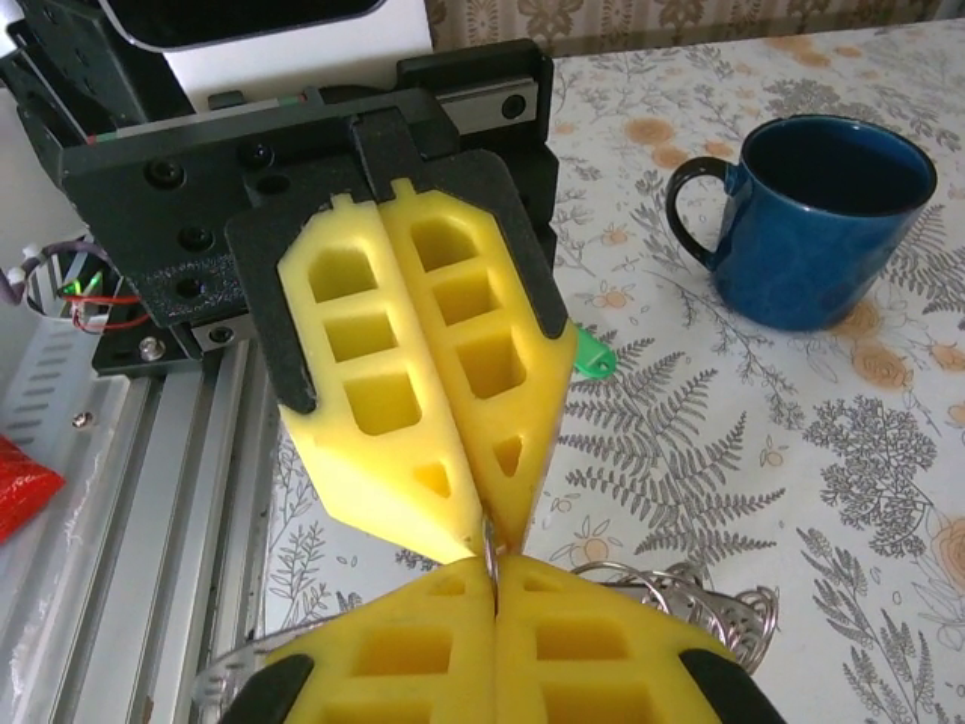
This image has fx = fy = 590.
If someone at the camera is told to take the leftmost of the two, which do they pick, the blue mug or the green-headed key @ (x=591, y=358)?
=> the green-headed key
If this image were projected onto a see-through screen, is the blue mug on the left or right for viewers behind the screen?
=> left
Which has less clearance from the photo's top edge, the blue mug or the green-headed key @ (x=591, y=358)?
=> the blue mug
